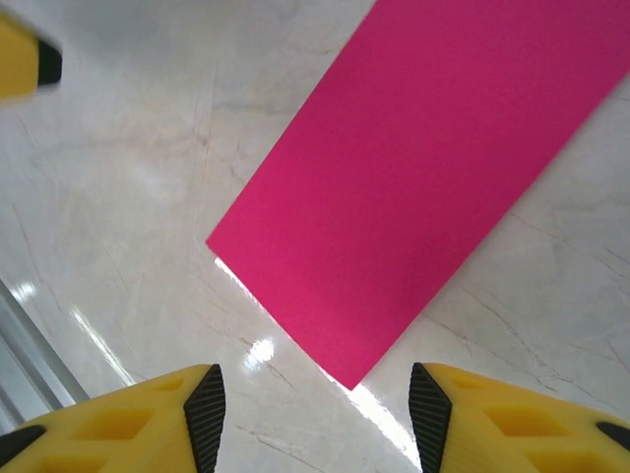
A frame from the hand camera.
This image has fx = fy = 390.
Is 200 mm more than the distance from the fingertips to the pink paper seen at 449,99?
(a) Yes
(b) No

(a)

